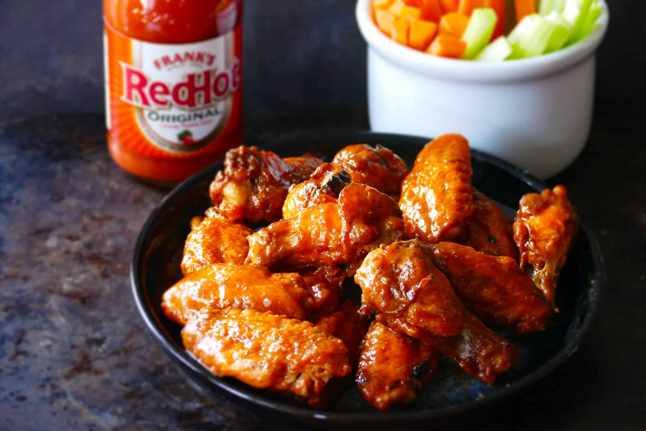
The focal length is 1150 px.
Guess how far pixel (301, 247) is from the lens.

585 mm.

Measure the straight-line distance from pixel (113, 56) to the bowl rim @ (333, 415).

306 mm.

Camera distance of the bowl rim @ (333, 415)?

527 mm.

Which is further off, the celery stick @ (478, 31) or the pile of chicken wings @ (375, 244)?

The celery stick.

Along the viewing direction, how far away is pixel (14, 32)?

854 mm.

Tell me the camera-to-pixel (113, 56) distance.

724 mm.

